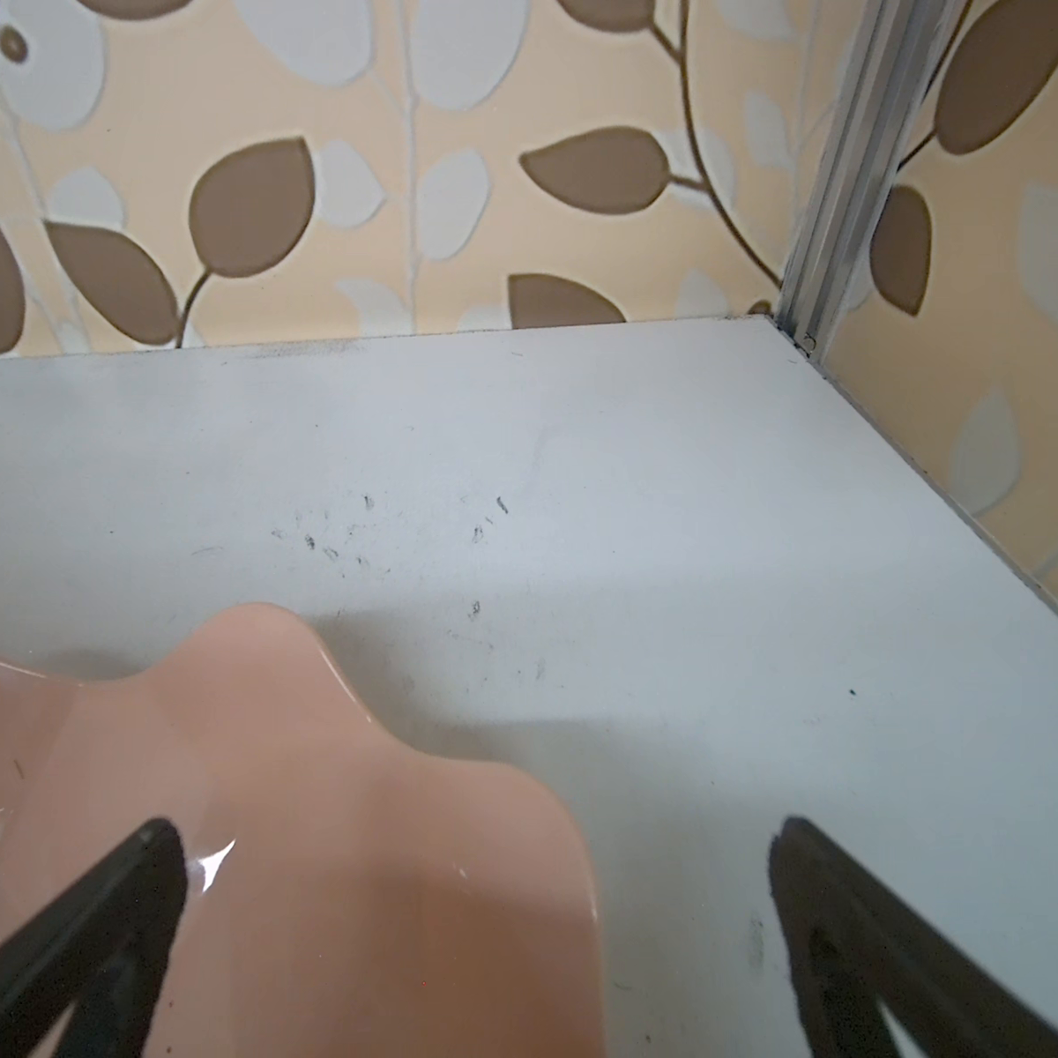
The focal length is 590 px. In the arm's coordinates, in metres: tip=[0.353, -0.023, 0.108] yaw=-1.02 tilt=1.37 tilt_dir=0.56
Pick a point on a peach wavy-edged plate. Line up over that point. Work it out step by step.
Peach wavy-edged plate: at (388, 923)
Going straight down, the gripper lands at: (481, 1042)
Error right in the picture ≈ -0.026 m
Error up in the picture ≈ 0.024 m
Picture right, in the arm's axes = (cos(yaw), sin(yaw)) = (cos(-1.02), sin(-1.02)) = (0.523, -0.852)
Picture up, in the arm's axes = (-sin(yaw), cos(yaw)) = (0.852, 0.523)
Move = error right × picture right + error up × picture up = -0.026 × (0.523, -0.852) + 0.024 × (0.852, 0.523) = (0.007, 0.035) m
New position = tip + move = (0.353, -0.023) + (0.007, 0.035) = (0.360, 0.012) m
Length of the move = √(0.007² + 0.035²) = 0.036 m
Lined up to begin with (within 0.02 m)? 0.036 ≥ 0.02, so no
